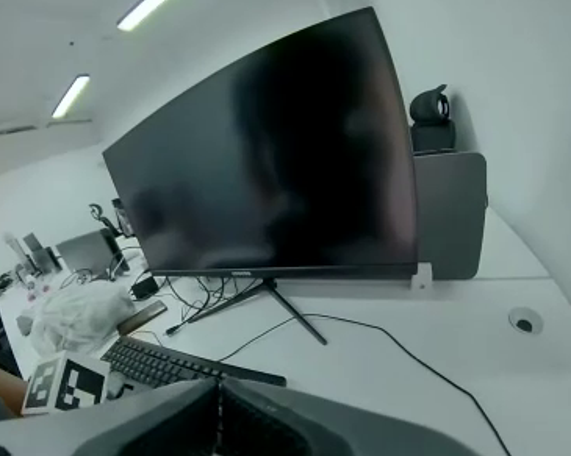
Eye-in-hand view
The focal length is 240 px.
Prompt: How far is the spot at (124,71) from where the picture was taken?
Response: Estimated at 280.0 centimetres.

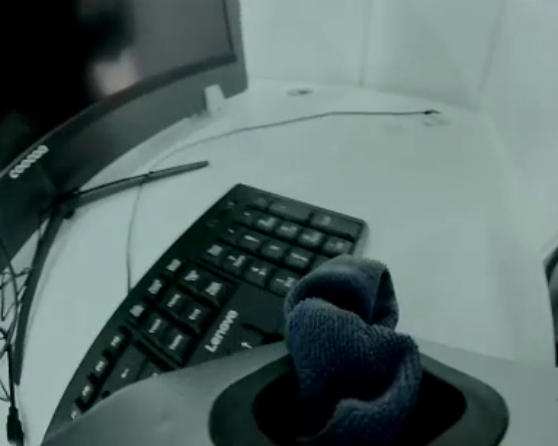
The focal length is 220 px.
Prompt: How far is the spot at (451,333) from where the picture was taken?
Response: Estimated at 9.8 centimetres.

